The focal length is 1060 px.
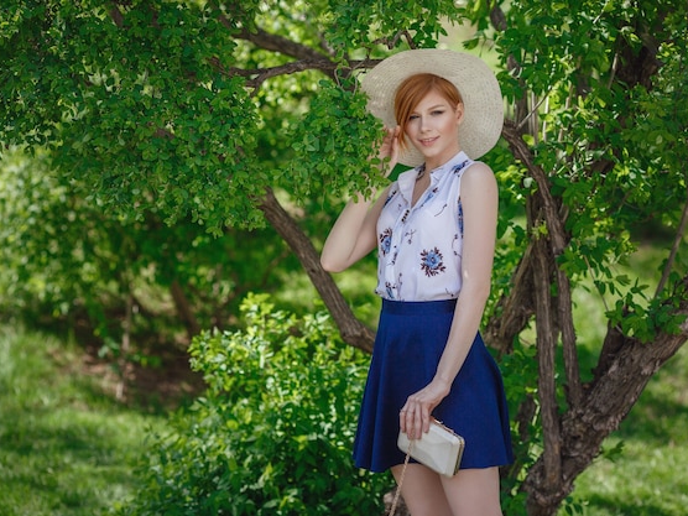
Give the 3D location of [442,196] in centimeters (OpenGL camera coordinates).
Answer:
(26, 16, -276)

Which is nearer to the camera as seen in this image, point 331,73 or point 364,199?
point 364,199

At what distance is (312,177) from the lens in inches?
110

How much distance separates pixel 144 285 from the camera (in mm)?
7525

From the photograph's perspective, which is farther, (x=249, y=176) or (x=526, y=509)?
(x=526, y=509)

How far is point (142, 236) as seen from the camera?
6.42m

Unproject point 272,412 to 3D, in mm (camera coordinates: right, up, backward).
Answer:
(-278, -604, -4129)

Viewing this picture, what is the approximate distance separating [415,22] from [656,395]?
4.33 meters

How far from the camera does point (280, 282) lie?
695cm

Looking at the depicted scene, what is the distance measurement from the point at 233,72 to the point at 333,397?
1448 mm

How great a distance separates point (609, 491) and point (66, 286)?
343 centimetres

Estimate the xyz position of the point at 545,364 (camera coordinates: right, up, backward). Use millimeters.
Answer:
(692, -366, -3629)

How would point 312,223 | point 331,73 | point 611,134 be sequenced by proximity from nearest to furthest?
1. point 611,134
2. point 331,73
3. point 312,223

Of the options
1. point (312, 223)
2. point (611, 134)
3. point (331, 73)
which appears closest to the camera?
point (611, 134)

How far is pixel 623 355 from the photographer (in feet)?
11.7

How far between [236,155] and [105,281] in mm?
3803

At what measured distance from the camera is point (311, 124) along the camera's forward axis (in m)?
2.74

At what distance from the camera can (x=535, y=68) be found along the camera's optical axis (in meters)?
3.28

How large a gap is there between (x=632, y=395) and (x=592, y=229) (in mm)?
587

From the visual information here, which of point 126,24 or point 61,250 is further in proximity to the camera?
point 61,250

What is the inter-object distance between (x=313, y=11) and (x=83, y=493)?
2510 mm

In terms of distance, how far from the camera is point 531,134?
12.6ft

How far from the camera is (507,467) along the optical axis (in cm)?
395
